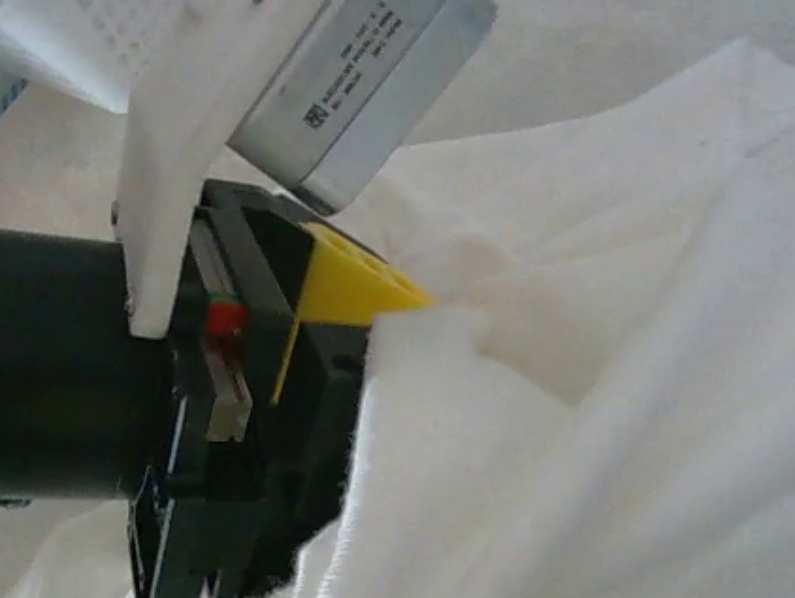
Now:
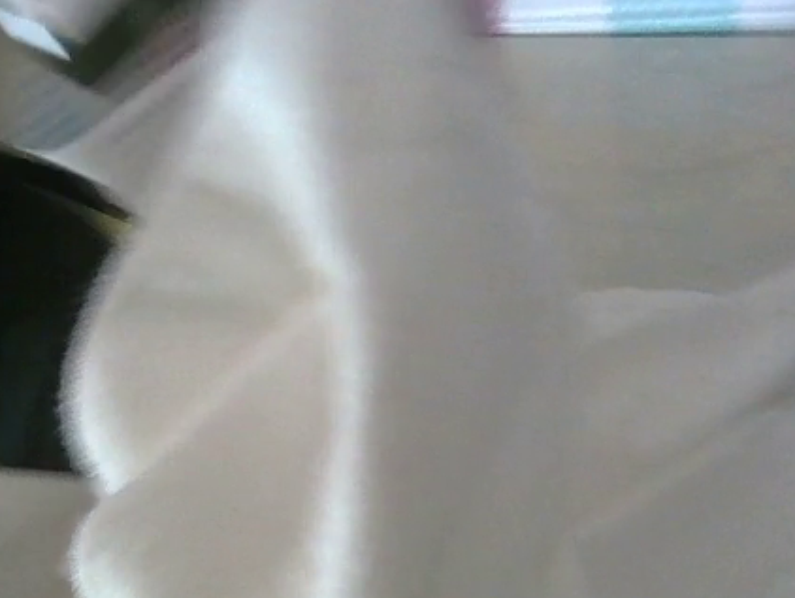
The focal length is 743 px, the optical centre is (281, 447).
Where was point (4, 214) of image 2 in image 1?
moved
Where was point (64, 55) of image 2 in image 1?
moved
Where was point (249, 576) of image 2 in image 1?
moved
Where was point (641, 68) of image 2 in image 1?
out of view
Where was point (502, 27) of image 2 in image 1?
out of view
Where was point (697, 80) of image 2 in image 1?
out of view
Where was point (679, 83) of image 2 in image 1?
out of view
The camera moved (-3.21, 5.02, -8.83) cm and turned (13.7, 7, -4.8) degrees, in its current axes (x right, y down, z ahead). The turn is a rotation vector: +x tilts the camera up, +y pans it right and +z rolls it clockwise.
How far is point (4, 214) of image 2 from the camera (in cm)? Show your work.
Same point in image 1: it moved, so can't triangulate
Estimated depth ≈ 14.7 cm
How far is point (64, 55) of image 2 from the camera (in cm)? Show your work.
Same point in image 1: it moved, so can't triangulate
Estimated depth ≈ 14.6 cm
